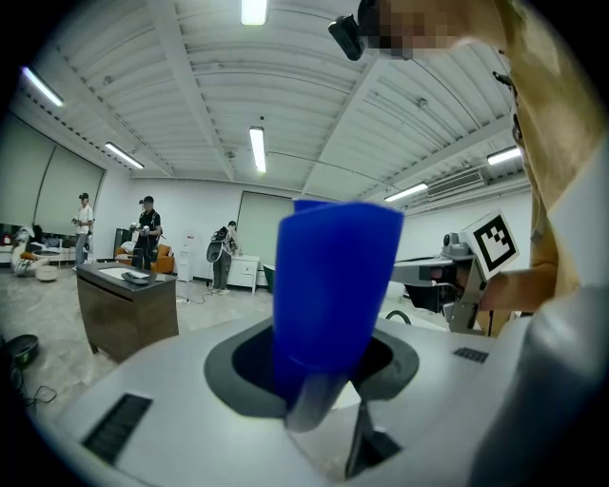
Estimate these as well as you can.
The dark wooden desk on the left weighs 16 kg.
(1) Is the surface at (x=265, y=265) farther from the camera than the surface at (x=286, y=184), or is it the other way around? Use a full sentence.
Solution: Ranking the surface at (x=265, y=265) and the surface at (x=286, y=184) by depth, the farther comes out as the surface at (x=286, y=184).
(2) What depth does the camera see the spot at pixel (x=333, y=285) at? Use a full sentence.
Solution: Looking through the camera, the spot at pixel (x=333, y=285) is about 0.2 ft away.
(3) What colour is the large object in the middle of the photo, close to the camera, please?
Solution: It is blue.
(4) Give the 3D distance separating the spot at pixel (x=333, y=285) and the surface at (x=257, y=272). Use a full sentence.
Solution: distance from the spot at pixel (x=333, y=285) to the surface at (x=257, y=272) is roughly 11.4 ft
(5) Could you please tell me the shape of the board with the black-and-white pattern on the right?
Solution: The board is square.
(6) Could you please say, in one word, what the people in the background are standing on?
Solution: Floor
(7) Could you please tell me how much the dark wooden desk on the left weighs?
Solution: The desk weighs 16 kg.
